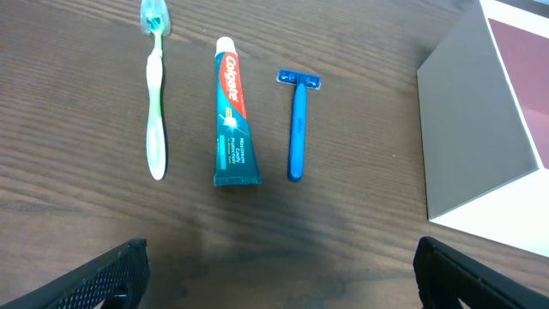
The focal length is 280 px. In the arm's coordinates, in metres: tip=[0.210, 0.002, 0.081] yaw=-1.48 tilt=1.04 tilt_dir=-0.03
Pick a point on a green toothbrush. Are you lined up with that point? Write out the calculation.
Green toothbrush: pixel (155, 17)
Where the gripper would land if lowered straight down: (242, 288)
Error right in the image ~ -0.100 m
Error up in the image ~ 0.224 m
Image right, in the arm's axes = (cos(yaw), sin(yaw)) = (cos(-1.48), sin(-1.48)) = (0.091, -0.996)
Image up, in the arm's axes = (-sin(yaw), cos(yaw)) = (0.996, 0.091)
Move = error right * image right + error up * image up = -0.100 * (0.091, -0.996) + 0.224 * (0.996, 0.091) = (0.214, 0.120) m
Goal = tip + move = (0.210, 0.002) + (0.214, 0.120) = (0.424, 0.122) m
Distance to move = sqrt(0.214**2 + 0.120**2) = 0.245 m
Lined up (within 0.02 m)? 0.245 >= 0.02, so no
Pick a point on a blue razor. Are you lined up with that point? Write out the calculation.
Blue razor: pixel (305, 81)
Where the gripper would land if lowered straight down: (242, 288)
Error right in the image ~ 0.046 m
Error up in the image ~ 0.182 m
Image right, in the arm's axes = (cos(yaw), sin(yaw)) = (cos(-1.48), sin(-1.48)) = (0.091, -0.996)
Image up, in the arm's axes = (-sin(yaw), cos(yaw)) = (0.996, 0.091)
Move = error right * image right + error up * image up = 0.046 * (0.091, -0.996) + 0.182 * (0.996, 0.091) = (0.185, -0.029) m
Goal = tip + move = (0.210, 0.002) + (0.185, -0.029) = (0.395, -0.027) m
Distance to move = sqrt(0.185**2 + (-0.029)**2) = 0.187 m
Lined up (within 0.02 m)? 0.187 >= 0.02, so no
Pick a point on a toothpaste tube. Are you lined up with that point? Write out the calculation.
Toothpaste tube: pixel (237, 172)
Where the gripper would land if lowered straight down: (242, 288)
Error right in the image ~ -0.010 m
Error up in the image ~ 0.076 m
Image right, in the arm's axes = (cos(yaw), sin(yaw)) = (cos(-1.48), sin(-1.48)) = (0.091, -0.996)
Image up, in the arm's axes = (-sin(yaw), cos(yaw)) = (0.996, 0.091)
Move = error right * image right + error up * image up = -0.010 * (0.091, -0.996) + 0.076 * (0.996, 0.091) = (0.075, 0.017) m
Goal = tip + move = (0.210, 0.002) + (0.075, 0.017) = (0.285, 0.019) m
Distance to move = sqrt(0.075**2 + 0.017**2) = 0.077 m
Lined up (within 0.02 m)? 0.077 >= 0.02, so no
